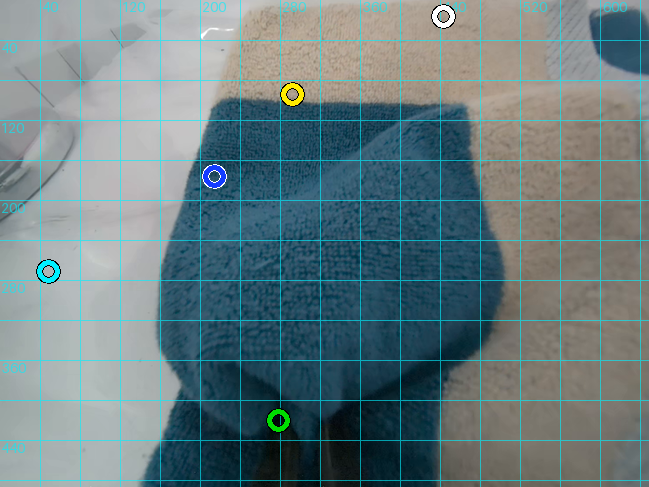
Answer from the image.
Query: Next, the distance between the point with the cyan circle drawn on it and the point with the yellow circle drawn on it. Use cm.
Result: 19.5cm.
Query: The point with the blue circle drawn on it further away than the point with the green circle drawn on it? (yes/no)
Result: Yes.
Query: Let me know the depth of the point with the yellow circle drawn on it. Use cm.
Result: 12.2cm.
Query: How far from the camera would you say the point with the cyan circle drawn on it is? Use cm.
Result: 18.6cm.
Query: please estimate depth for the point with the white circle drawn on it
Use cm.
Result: 13.1cm.
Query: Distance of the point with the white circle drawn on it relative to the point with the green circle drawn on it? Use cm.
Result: 15.9cm.
